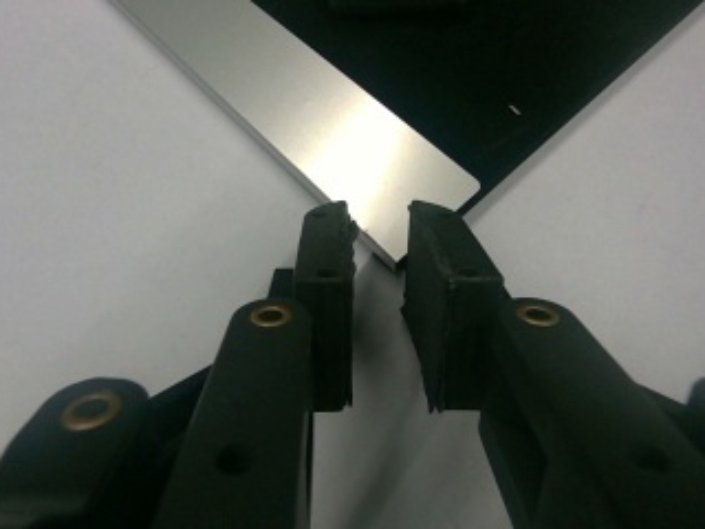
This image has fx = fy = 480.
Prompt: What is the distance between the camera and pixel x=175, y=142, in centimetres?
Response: Roughly 13.3 centimetres from the viewpoint.

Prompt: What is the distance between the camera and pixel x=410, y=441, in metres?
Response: 0.097 metres or so.

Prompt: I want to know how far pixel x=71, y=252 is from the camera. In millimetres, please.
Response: 121 millimetres.

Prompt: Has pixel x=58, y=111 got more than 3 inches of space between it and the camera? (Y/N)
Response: Y

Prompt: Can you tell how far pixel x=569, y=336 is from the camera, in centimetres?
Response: 6.9 centimetres from the camera.

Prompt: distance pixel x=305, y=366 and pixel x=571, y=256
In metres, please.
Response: Best guess: 0.076 metres.

